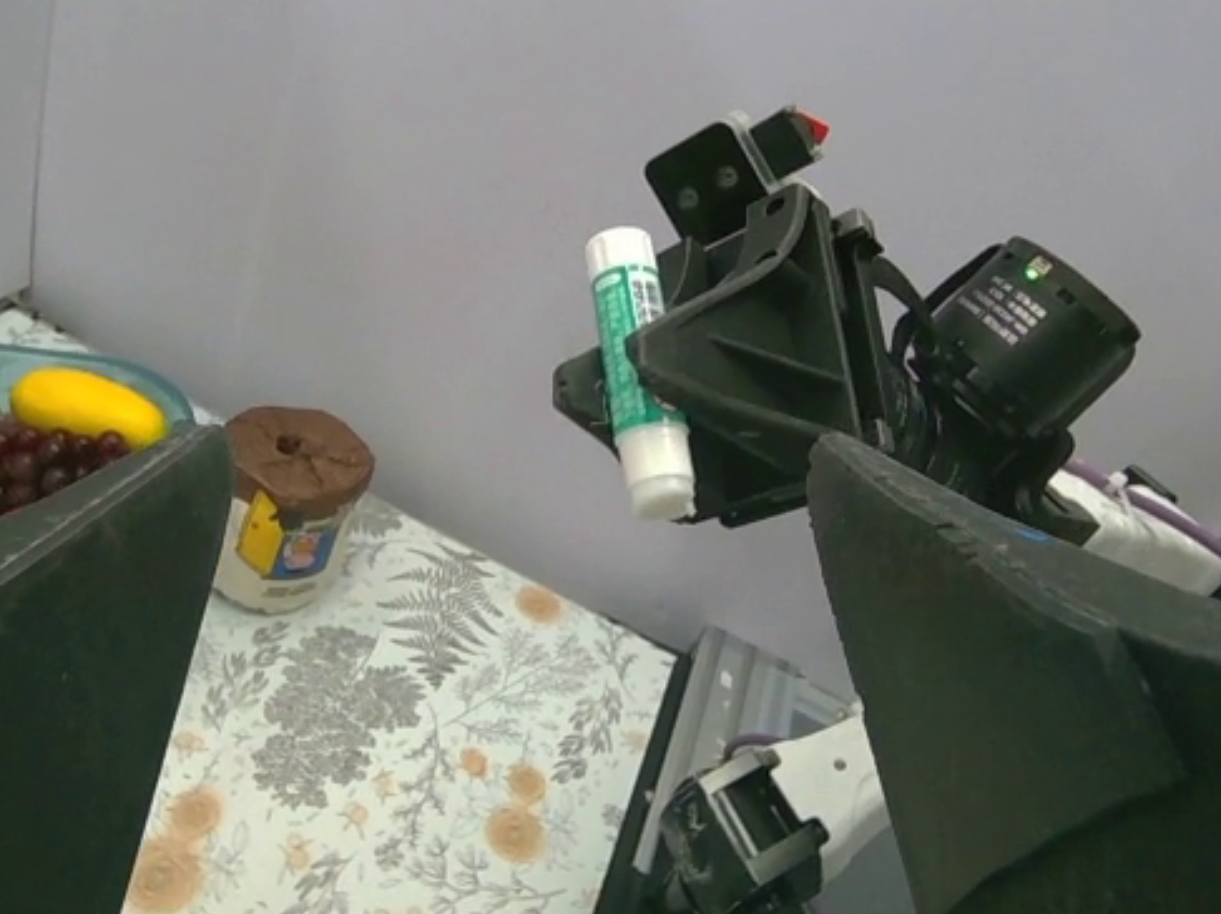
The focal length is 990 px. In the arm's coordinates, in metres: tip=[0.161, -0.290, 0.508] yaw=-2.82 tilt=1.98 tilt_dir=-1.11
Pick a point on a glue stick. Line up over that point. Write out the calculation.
Glue stick: at (649, 428)
Going straight down, the gripper lands: below the image
Offset right in the image ≈ 0.046 m
Offset up in the image ≈ 0.090 m
Image right, in the arm's axes = (cos(yaw), sin(yaw)) = (cos(-2.82), sin(-2.82)) = (-0.949, -0.316)
Image up, in the arm's axes = (-sin(yaw), cos(yaw)) = (0.316, -0.949)
Move = offset right × image right + offset up × image up = 0.046 × (-0.949, -0.316) + 0.090 × (0.316, -0.949) = (-0.015, -0.100) m
Target = tip + move = (0.161, -0.290) + (-0.015, -0.100) = (0.146, -0.390) m
Distance to move = √((-0.015)² + (-0.100)²) = 0.101 m
Lined up before the move (within 0.02 m)? 0.101 ≥ 0.02, so no
